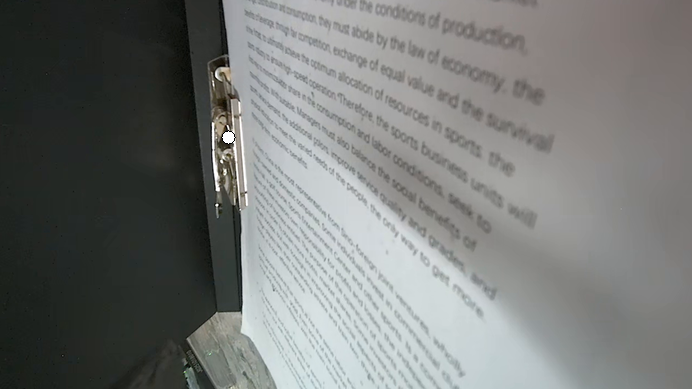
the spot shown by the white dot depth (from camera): 8 inches.
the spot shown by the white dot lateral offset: Left 3 inches.
